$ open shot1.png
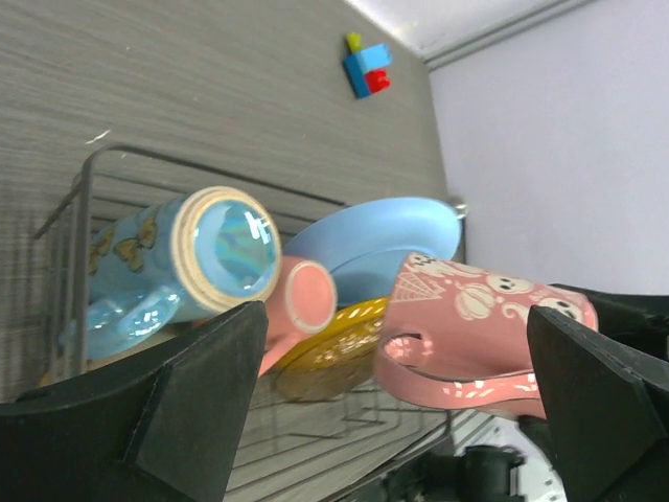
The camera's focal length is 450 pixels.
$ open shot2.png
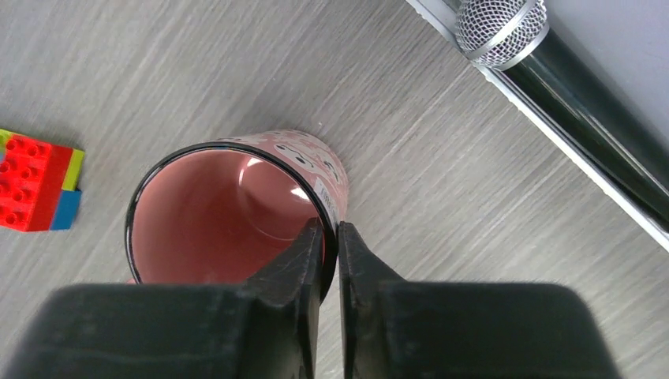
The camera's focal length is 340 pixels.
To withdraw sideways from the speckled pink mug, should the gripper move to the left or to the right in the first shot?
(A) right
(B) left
B
